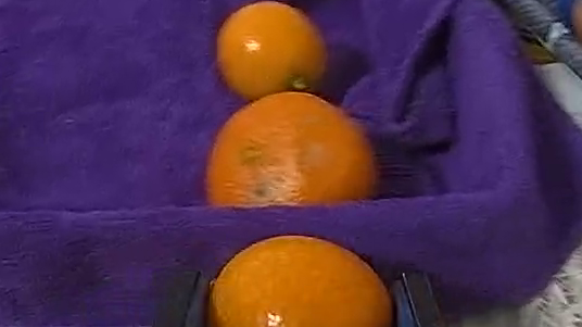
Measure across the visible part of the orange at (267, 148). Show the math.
Actual size ≈ 3.8 cm
Edges: (211, 151), (368, 145)
Size in the image = √((368 - 211)² + (151 - 145)²) = 157 px
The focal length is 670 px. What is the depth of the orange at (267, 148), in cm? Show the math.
Distance = focal length × actual size / size in the image = 670 × 3.8 / 157 = 16.2 cm
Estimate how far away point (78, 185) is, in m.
0.20
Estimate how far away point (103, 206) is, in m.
0.19
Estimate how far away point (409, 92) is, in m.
0.19
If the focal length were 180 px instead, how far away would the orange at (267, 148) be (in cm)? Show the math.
Distance = focal length × actual size / size in the image = 180 × 3.8 / 157 = 4.4 cm
